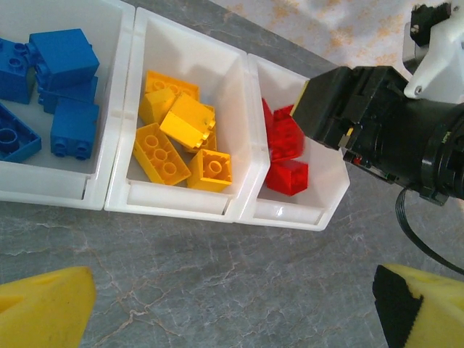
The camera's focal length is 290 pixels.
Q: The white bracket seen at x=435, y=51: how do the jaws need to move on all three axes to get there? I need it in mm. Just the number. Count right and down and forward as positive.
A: 136, -64, 141
